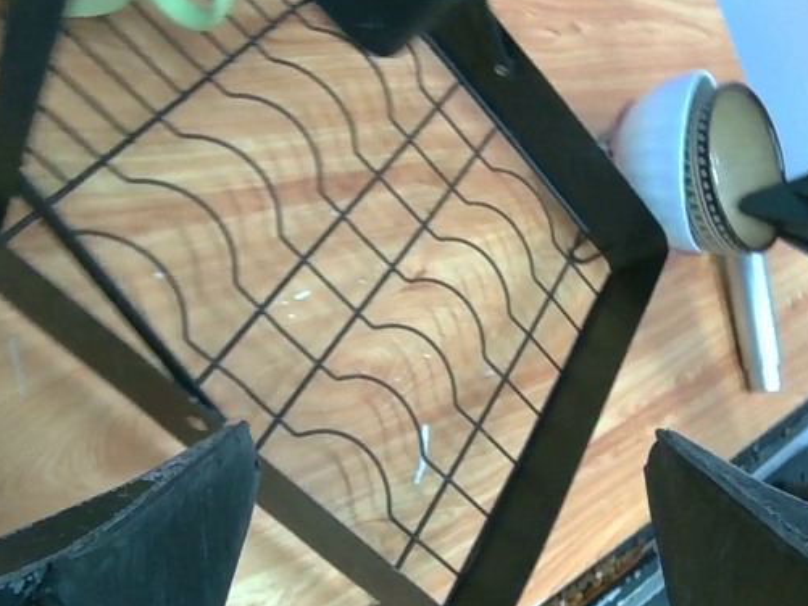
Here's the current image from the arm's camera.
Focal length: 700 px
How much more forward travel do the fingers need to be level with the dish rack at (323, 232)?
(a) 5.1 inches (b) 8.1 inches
(b)
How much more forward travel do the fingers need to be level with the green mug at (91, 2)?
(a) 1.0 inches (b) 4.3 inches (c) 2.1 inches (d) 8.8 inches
(d)
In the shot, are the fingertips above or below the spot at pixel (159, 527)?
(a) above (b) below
(a)
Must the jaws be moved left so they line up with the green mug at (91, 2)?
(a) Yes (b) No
(a)
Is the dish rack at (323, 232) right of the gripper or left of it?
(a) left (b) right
(a)
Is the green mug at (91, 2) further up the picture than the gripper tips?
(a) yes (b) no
(a)
